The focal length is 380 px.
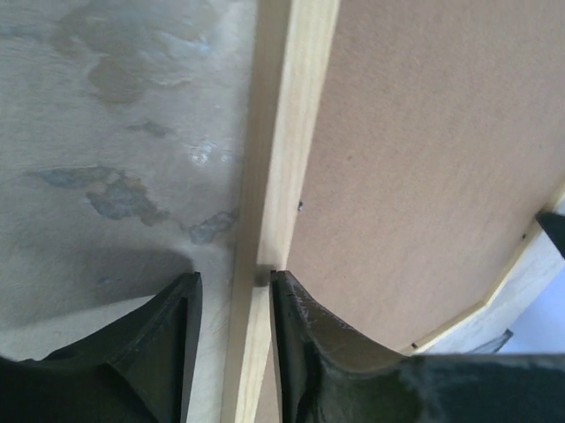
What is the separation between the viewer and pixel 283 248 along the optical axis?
0.491 ft

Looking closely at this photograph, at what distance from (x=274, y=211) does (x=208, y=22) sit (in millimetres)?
64

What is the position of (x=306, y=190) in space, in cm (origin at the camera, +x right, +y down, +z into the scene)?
(0.9, -0.8, 15.2)

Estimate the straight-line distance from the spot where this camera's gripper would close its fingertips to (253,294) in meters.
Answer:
0.015

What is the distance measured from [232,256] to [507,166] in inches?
7.85

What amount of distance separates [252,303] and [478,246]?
0.752 feet

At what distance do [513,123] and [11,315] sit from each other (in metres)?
0.257

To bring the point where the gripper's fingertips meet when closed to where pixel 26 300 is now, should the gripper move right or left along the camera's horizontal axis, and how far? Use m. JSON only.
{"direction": "left", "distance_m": 0.060}

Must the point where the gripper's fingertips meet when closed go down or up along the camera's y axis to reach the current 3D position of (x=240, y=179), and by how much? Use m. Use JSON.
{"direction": "up", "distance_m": 0.038}

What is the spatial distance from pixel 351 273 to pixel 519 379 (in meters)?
0.185

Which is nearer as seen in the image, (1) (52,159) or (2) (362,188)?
(1) (52,159)

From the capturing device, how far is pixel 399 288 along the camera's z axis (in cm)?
26.9

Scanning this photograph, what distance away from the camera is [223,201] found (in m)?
0.134

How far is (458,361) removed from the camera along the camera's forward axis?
3.3cm

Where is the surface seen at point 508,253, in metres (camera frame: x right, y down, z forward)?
(0.219, 0.041, 0.382)

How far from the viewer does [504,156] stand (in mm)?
244

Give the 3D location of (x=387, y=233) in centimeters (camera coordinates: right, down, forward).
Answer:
(5.8, 1.2, 21.3)

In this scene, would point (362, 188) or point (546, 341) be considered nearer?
point (362, 188)

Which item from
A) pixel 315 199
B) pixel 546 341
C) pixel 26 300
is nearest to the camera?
pixel 26 300

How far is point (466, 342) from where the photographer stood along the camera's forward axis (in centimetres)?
57.9

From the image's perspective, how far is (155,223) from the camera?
0.122 meters

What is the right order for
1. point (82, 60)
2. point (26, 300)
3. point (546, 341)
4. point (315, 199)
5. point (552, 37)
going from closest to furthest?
point (82, 60)
point (26, 300)
point (315, 199)
point (552, 37)
point (546, 341)

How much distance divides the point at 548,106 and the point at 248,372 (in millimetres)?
235

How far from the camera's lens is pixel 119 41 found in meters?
0.087

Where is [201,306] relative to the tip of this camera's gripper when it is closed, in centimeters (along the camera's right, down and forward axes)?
(-1.6, 1.4, 1.1)

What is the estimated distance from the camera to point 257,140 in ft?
0.397

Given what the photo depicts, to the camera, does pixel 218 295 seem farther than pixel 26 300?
Yes
